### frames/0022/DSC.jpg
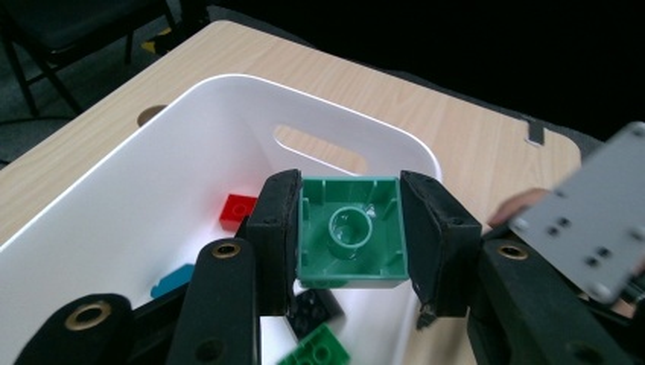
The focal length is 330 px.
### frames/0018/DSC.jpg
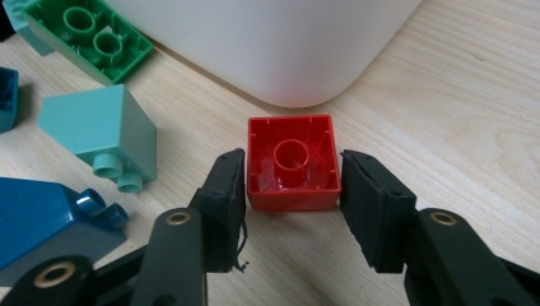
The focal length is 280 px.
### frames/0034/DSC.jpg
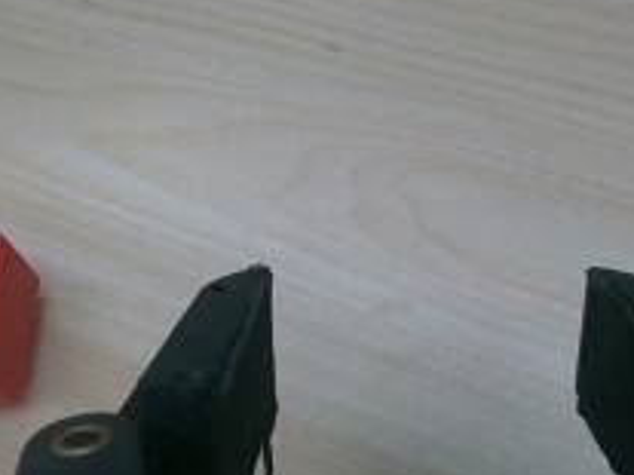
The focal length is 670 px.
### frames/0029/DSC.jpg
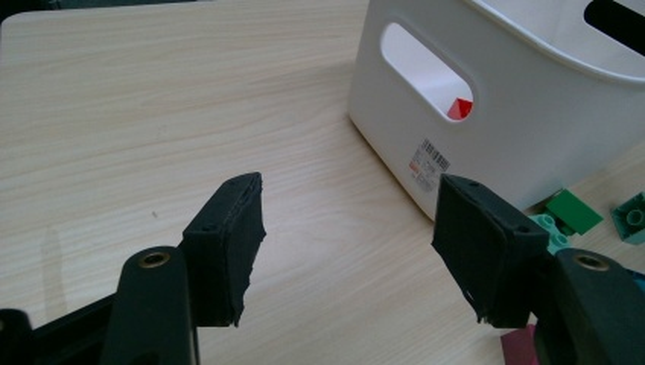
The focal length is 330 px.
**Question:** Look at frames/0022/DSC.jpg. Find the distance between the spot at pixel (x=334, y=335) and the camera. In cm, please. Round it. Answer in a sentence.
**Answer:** From the look of it, the spot at pixel (x=334, y=335) is 25 centimetres from the camera.

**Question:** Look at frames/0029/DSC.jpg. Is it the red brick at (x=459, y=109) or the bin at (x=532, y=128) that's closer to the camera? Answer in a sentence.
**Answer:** Of the bin at (x=532, y=128) and the red brick at (x=459, y=109), the one nearer the lens is the bin.

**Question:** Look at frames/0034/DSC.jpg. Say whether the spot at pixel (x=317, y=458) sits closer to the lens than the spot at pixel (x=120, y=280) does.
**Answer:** yes

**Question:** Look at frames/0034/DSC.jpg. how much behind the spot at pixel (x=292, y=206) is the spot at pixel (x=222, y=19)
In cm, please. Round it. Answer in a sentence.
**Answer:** The spot at pixel (x=222, y=19) is more remote from the camera than the spot at pixel (x=292, y=206) by 4 centimetres.

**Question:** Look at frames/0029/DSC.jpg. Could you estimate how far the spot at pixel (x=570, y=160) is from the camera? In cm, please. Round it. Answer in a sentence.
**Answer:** The camera sees the spot at pixel (x=570, y=160) at a depth of 19 centimetres.

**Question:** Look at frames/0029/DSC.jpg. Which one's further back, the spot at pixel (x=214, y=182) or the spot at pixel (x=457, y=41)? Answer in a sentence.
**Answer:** When the spot at pixel (x=214, y=182) and the spot at pixel (x=457, y=41) are compared by camera distance, the farther is the spot at pixel (x=214, y=182).

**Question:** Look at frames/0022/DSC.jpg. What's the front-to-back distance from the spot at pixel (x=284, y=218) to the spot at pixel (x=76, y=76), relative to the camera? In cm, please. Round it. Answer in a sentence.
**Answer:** The difference in camera distance, the spot at pixel (x=76, y=76) minus the spot at pixel (x=284, y=218), is 131 centimetres.

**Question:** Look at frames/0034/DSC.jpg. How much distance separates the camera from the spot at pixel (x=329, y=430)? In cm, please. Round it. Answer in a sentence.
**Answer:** In camera coordinates, the spot at pixel (x=329, y=430) has a depth of 14 centimetres.

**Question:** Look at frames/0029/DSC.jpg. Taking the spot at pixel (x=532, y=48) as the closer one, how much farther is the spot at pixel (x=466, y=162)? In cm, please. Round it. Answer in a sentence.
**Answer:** The offset in depth of the spot at pixel (x=466, y=162) relative to the spot at pixel (x=532, y=48) is 5 centimetres.

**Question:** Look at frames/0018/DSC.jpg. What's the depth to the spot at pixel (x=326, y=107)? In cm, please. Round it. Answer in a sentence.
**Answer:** The depth of the spot at pixel (x=326, y=107) is 14 centimetres.

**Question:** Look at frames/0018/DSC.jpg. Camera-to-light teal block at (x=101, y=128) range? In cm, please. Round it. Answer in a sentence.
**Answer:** The z-distance from the camera to the light teal block at (x=101, y=128) is 10 centimetres.

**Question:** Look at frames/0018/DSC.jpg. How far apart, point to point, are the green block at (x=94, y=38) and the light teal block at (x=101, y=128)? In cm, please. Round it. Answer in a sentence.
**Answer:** Taking depth into account, the green block at (x=94, y=38) and the light teal block at (x=101, y=128) are 7 centimetres apart.

